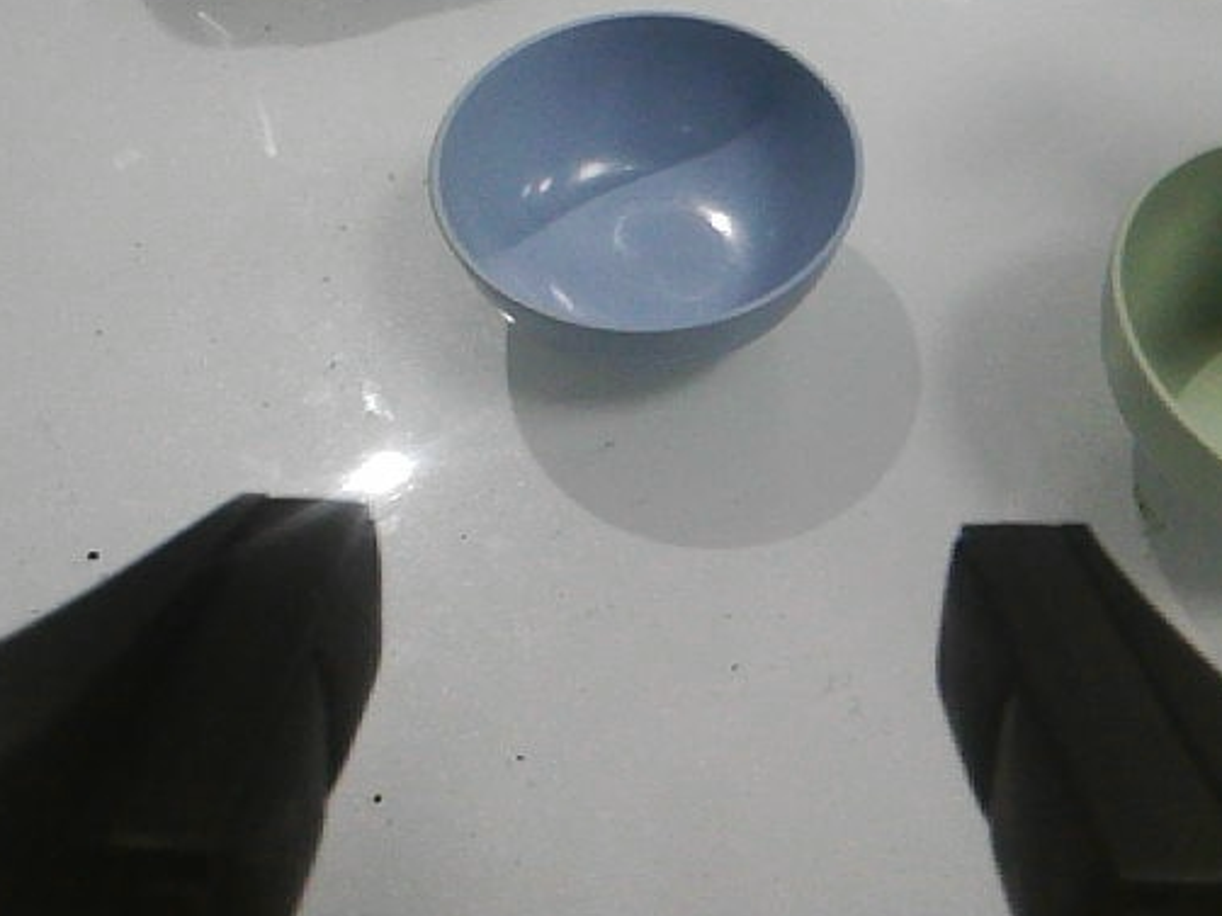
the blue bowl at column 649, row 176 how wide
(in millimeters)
It's about 131 mm across.
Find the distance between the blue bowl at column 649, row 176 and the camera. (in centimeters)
Roughly 43.2 cm from the viewpoint.
